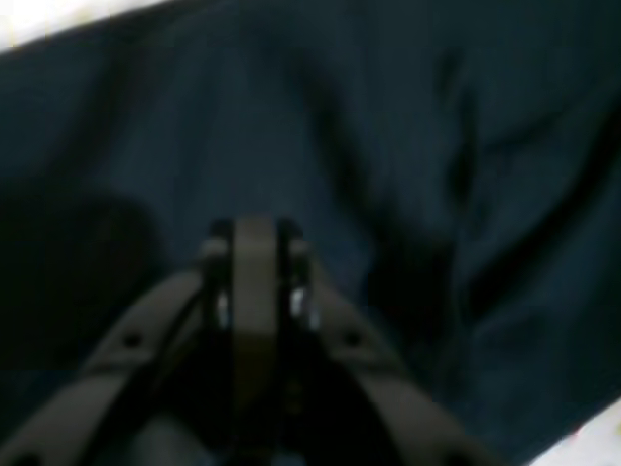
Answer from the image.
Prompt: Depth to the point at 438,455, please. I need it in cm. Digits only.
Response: 6.7

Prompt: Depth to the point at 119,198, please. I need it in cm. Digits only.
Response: 15.0

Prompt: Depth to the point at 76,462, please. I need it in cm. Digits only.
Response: 6.0

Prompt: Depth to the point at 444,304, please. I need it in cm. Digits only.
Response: 21.0

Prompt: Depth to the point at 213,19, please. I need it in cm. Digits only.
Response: 17.2

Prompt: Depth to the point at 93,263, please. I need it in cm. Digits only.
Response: 14.6

